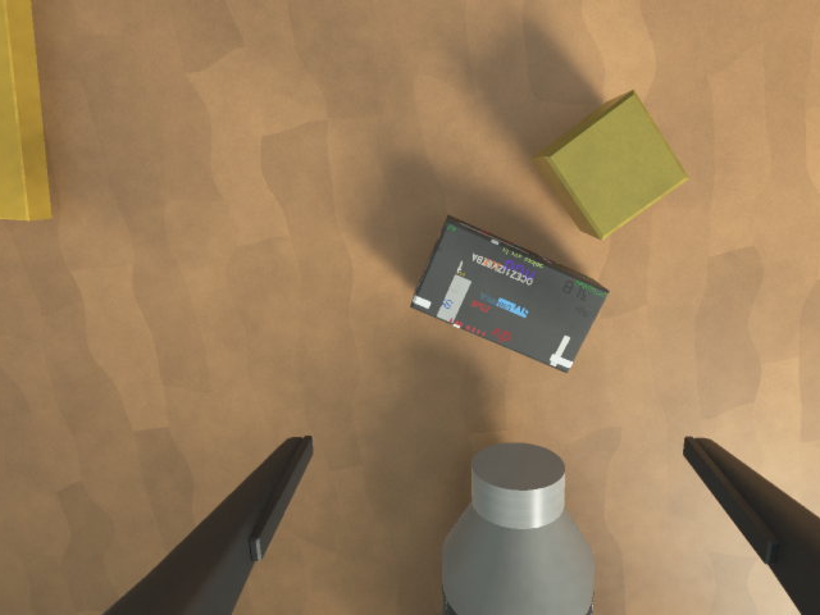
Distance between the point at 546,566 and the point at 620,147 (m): 0.124
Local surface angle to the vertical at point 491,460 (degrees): 0
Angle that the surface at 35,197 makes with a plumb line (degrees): 0
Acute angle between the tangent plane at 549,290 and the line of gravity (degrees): 90
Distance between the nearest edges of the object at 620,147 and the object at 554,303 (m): 0.013
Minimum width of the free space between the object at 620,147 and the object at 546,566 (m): 0.073
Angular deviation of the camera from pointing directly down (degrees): 14
